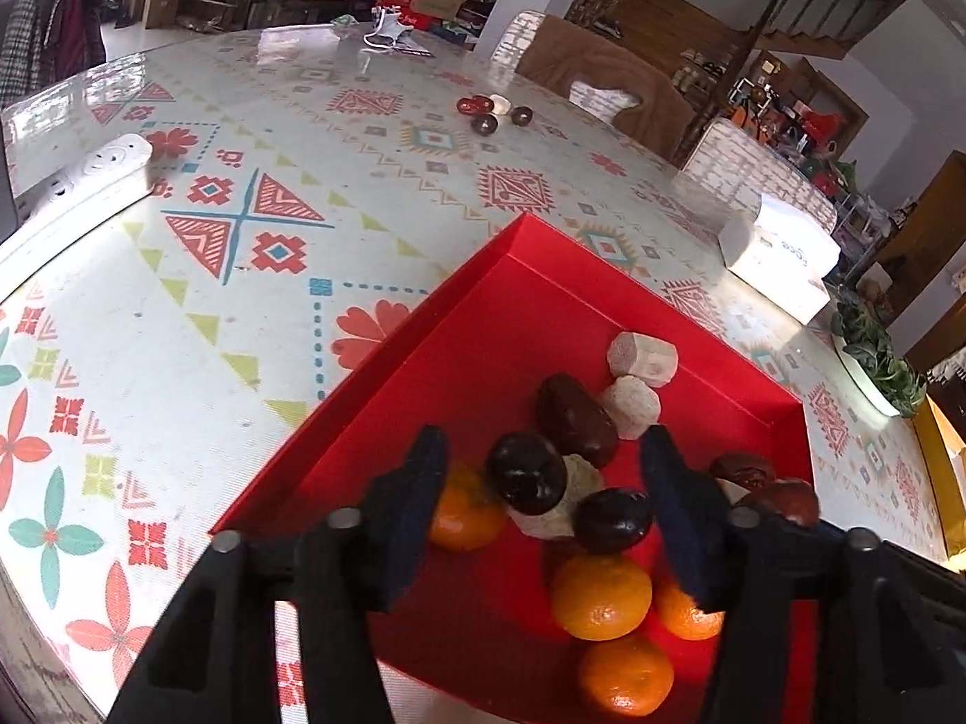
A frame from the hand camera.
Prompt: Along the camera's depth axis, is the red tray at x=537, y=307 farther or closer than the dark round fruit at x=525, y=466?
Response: Farther

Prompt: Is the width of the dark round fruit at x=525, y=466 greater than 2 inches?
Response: No

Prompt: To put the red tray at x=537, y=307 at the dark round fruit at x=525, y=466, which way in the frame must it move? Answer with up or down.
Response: Down

